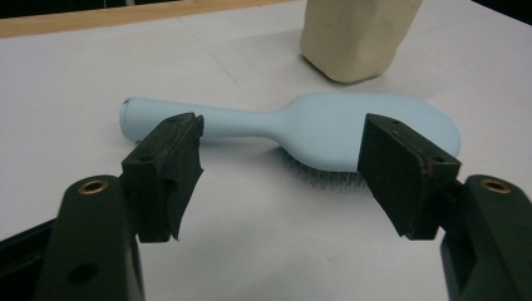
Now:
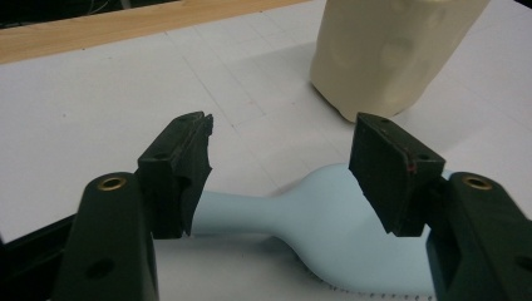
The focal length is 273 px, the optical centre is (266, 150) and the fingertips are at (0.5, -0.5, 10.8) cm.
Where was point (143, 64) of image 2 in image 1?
[160, 38]
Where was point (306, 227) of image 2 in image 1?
[292, 128]
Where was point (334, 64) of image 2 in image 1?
[318, 31]
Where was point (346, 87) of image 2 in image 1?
[329, 49]
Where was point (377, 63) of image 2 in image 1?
[350, 21]
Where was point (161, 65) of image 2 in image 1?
[175, 39]
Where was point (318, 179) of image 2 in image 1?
[303, 102]
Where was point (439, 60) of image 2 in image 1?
[402, 23]
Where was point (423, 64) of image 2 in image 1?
[387, 23]
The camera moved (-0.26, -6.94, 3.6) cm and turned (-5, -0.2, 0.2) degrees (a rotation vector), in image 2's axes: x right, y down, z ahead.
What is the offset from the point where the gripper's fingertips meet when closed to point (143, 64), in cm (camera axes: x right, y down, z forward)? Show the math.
Match in image 1: (160, 38)
Lens distortion: small
Without the rotation = (160, 38) rotated by (5, 0.2, -0.2) degrees = (156, 10)
Disparity in y = 10 - 64 = -54 px
Pixels from centre = 10 - 150 = -140 px
Depth = (focal length · move down - pixels from centre · move ahead) / disparity = (273 · (-6.94) - (-140) · 3.6) / (-54) = (-1894.62 - (-504)) / (-54) = -1390.62 / (-54) = 25.8 cm
Right of the camera = (x - centre x) · depth / focal length = (143 - 266) · 25.8 / 273 = -11.6 cm
Down from the camera = (y - centre y) · depth / focal length = (64 - 150) · 25.8 / 273 = -8.1 cm
From the fingertips = (right, down, depth) - fingertips = (-11.6, -8.1, 25.8) - (0.5, -0.5, 10.8) = (-12.1, -7.6, 15.0) cm
Would the fingertips close on that exact spot? no
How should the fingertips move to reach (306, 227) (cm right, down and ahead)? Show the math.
Match in image 1: (292, 128)
Lens distortion: small
Without the rotation = (292, 128) rotated by (5, 0.2, -0.2) degrees = (293, 104)
Disparity in y = 104 - 227 = -123 px
Pixels from centre = 104 - 150 = -46 px
Depth = (focal length · move down - pixels from centre · move ahead) / disparity = (273 · (-6.94) - (-46) · 3.6) / (-123) = (-1894.62 - (-165.6)) / (-123) = -1729.02 / (-123) = 14.1 cm
Right of the camera = (x - centre x) · depth / focal length = (306 - 266) · 14.1 / 273 = 2.1 cm
Down from the camera = (y - centre y) · depth / focal length = (227 - 150) · 14.1 / 273 = 4.0 cm
From the fingertips = (right, down, depth) - fingertips = (2.1, 4.0, 14.1) - (0.5, -0.5, 10.8) = (1.6, 4.5, 3.3) cm
Would the fingertips close on that exact spot? no
